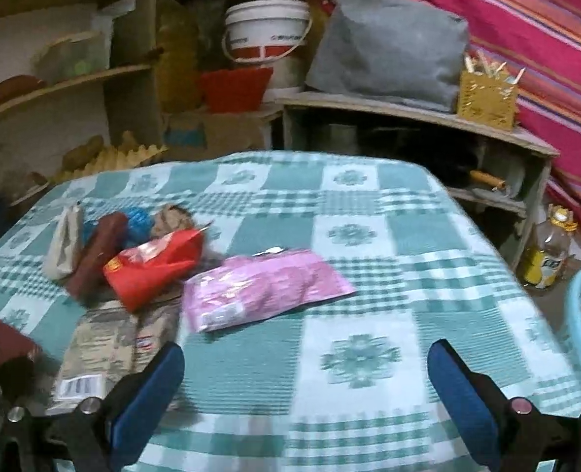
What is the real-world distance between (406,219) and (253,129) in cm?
51.5

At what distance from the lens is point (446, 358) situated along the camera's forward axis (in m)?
0.088

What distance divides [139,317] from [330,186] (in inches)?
11.71

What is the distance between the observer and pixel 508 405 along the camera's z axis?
2.26 inches

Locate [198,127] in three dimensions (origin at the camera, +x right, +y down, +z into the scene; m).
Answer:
(-0.259, -0.304, 0.787)

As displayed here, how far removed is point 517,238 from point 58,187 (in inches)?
45.90

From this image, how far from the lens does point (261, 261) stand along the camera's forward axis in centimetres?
22.6

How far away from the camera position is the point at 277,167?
45.8 cm

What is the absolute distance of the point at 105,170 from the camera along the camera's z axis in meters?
0.695

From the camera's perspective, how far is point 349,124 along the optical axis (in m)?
0.856

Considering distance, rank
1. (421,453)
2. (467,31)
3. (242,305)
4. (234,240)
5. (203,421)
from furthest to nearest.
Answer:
(467,31), (234,240), (242,305), (203,421), (421,453)

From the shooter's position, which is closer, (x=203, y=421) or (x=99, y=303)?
(x=203, y=421)

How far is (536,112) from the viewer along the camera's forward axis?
744mm

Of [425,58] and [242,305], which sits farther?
[425,58]

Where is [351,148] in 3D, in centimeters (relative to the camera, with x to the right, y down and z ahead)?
(18.2, -26.8, 88.6)

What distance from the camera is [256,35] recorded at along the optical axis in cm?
83.9

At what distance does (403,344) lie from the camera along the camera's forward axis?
0.185 meters

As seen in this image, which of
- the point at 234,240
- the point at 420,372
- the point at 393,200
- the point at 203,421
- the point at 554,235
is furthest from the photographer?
the point at 554,235

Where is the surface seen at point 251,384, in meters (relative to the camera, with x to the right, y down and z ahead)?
(-0.024, 0.088, 0.166)

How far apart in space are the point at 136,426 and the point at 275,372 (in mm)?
118

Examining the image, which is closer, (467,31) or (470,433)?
(470,433)

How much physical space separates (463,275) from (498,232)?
80.6cm

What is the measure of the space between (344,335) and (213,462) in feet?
0.392
